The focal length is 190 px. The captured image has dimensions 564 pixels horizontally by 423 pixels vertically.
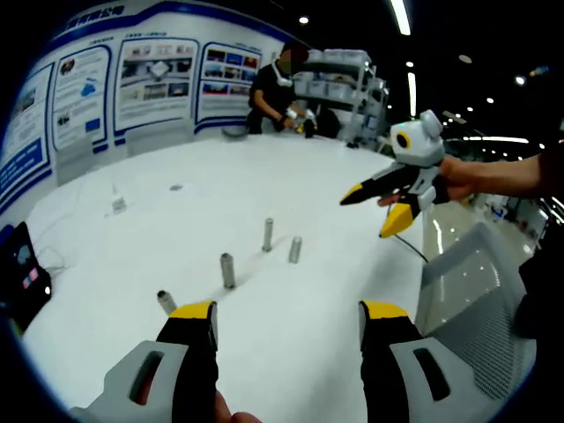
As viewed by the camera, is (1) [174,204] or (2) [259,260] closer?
(2) [259,260]

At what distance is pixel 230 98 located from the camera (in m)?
2.04

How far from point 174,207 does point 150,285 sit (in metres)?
0.21

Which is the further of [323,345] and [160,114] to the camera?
[160,114]

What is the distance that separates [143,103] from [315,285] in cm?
217.6

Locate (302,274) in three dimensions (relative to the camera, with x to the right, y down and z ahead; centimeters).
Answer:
(2.6, 8.6, 26.5)

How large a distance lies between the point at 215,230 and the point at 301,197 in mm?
242

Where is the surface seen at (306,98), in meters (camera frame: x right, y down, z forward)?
(0.304, -1.690, 2.291)

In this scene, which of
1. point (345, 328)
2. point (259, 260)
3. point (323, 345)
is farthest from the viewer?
point (259, 260)

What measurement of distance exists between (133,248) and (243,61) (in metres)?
2.67

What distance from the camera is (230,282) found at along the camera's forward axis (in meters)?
0.22

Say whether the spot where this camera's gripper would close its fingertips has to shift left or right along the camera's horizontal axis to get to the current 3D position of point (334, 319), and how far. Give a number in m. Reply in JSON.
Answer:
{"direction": "right", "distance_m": 0.059}

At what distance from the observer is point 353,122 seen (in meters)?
1.94

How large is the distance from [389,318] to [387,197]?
243mm

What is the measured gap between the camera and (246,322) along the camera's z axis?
7.43 inches

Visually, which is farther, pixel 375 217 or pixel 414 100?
pixel 414 100

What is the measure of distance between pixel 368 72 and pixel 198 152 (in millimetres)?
2567

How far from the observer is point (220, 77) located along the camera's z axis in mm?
1762

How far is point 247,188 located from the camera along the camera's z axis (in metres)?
0.48

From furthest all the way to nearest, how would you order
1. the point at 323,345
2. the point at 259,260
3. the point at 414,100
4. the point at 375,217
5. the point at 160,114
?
the point at 414,100, the point at 160,114, the point at 375,217, the point at 259,260, the point at 323,345

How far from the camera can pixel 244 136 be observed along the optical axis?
103.4 cm

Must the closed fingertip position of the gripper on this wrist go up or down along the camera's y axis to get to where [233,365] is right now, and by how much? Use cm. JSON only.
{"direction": "down", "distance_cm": 9.5}

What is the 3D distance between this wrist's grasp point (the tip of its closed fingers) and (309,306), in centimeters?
12.1

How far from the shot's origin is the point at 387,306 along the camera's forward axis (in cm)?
8.7

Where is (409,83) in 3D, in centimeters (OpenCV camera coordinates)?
(353.9, -378.3, 340.4)

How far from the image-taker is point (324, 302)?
226 mm

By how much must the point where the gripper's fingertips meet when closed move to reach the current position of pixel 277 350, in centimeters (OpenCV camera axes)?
(-1.2, 8.6, 4.9)
